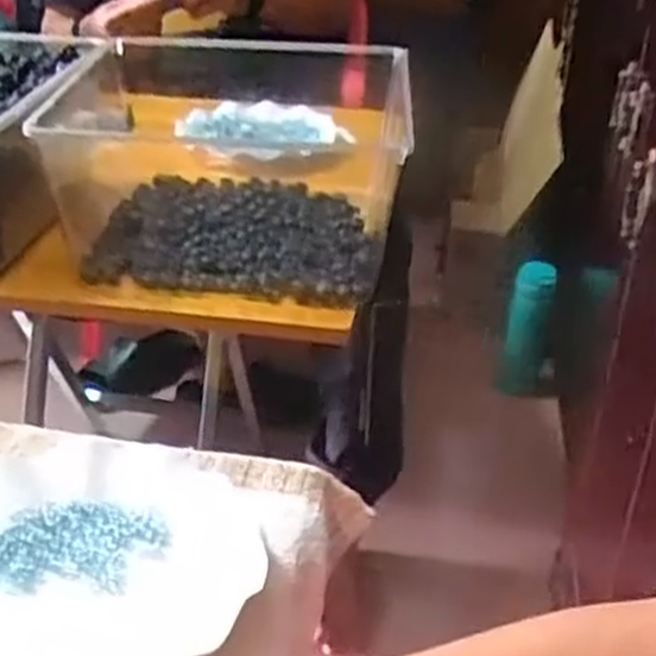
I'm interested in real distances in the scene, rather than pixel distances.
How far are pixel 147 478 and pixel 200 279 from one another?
0.279m

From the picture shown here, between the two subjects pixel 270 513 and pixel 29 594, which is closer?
pixel 29 594

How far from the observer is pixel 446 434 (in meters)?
1.701

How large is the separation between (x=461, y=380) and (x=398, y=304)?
180 mm

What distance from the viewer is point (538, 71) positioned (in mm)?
1722

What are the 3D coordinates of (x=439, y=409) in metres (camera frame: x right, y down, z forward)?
(0.198, 0.149, 1.693)

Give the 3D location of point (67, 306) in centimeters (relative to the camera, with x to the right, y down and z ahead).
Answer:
(-22.1, -1.7, 78.7)

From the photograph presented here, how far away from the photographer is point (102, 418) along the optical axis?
1410mm

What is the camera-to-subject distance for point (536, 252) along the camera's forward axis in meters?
1.558

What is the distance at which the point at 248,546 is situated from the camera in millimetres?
508

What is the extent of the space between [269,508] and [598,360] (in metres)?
1.174

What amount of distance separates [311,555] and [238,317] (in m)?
0.296

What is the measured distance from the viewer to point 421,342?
1665 mm

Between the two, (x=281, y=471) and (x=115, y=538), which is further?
(x=281, y=471)

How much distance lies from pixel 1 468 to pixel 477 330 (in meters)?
1.191

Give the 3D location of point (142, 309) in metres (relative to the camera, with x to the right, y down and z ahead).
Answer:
(-0.156, -0.014, 0.782)

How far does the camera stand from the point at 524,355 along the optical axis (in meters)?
1.615

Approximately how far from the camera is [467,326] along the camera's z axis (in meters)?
1.652

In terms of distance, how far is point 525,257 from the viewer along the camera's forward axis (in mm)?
1608

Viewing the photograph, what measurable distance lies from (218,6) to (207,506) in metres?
0.939
